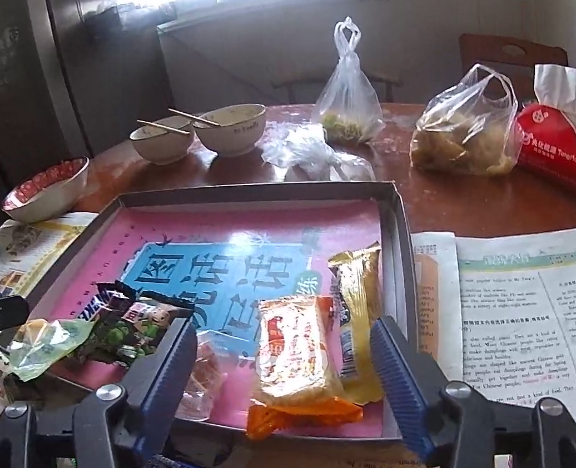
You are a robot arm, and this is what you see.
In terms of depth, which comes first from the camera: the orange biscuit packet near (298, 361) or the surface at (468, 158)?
the orange biscuit packet near (298, 361)

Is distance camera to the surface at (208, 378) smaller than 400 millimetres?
yes

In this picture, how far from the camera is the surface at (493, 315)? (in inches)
8.2 inches

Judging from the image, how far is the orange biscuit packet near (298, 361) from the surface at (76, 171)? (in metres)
0.539 metres

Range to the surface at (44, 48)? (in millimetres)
656 millimetres

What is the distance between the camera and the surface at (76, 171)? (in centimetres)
50.7 centimetres

